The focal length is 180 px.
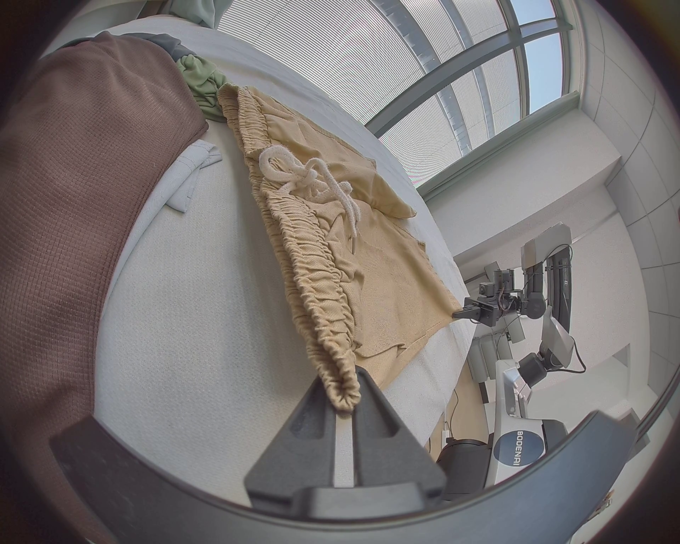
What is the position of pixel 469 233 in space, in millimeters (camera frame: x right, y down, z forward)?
(1398, -421, 1707)

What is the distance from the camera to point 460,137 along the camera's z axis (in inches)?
52.68

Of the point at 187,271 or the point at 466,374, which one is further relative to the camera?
the point at 466,374

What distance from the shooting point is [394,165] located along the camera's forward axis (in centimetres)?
96.8

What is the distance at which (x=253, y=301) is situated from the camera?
0.381 feet

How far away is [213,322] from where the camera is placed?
93 millimetres

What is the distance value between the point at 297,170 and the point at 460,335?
1.910 ft

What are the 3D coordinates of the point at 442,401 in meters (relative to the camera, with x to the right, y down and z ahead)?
(0.173, 0.218, 0.246)

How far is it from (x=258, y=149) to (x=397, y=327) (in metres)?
0.228

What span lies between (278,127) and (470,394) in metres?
2.678

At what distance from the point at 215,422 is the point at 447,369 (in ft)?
1.266

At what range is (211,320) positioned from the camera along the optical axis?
0.302 ft

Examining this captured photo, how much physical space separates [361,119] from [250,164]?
1545 mm

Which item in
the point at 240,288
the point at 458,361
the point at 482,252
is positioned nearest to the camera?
the point at 240,288

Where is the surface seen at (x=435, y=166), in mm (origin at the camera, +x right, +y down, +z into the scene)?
(1033, -1146, 1679)

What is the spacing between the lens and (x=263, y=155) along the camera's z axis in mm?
108

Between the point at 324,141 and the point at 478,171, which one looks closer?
the point at 324,141

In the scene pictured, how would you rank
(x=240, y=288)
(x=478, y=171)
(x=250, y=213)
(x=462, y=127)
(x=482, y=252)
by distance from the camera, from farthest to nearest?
1. (x=482, y=252)
2. (x=478, y=171)
3. (x=462, y=127)
4. (x=250, y=213)
5. (x=240, y=288)

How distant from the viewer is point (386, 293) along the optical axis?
0.226 meters

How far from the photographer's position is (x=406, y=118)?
114.5 centimetres

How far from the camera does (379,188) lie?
281 mm

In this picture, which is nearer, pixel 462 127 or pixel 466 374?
pixel 462 127

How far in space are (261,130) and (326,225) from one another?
0.416 ft
